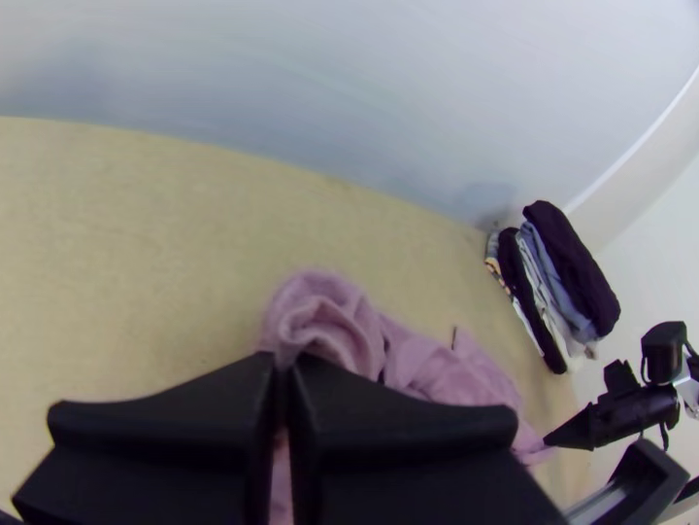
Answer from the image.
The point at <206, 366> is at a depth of twenty-two centimetres.
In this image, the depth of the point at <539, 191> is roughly eighty-two centimetres.
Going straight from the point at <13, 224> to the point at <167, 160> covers seventeen centimetres.
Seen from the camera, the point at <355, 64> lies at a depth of forty centimetres.
